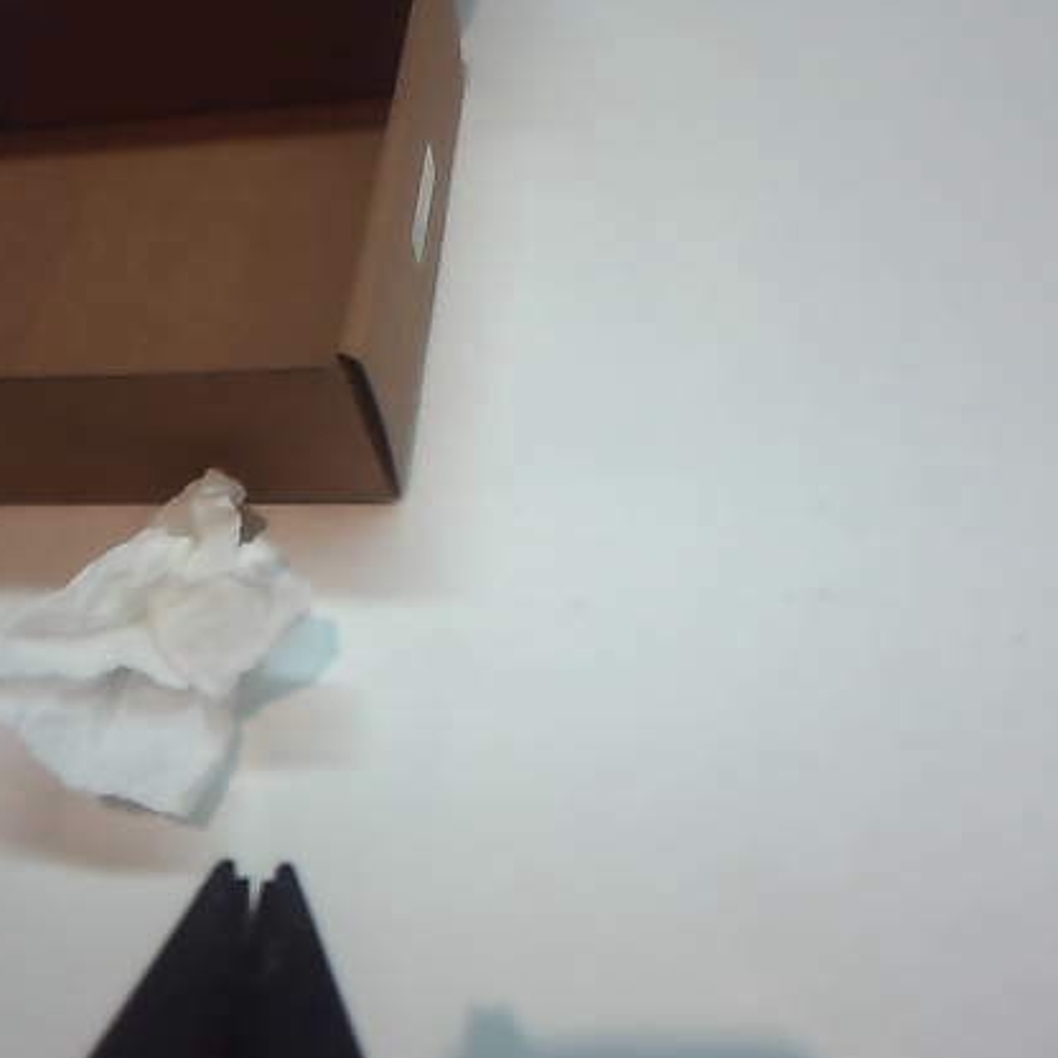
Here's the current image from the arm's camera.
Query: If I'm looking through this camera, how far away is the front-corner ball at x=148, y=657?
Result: The front-corner ball at x=148, y=657 sits about 290 mm away.
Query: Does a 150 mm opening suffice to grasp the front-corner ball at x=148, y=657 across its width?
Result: Yes.
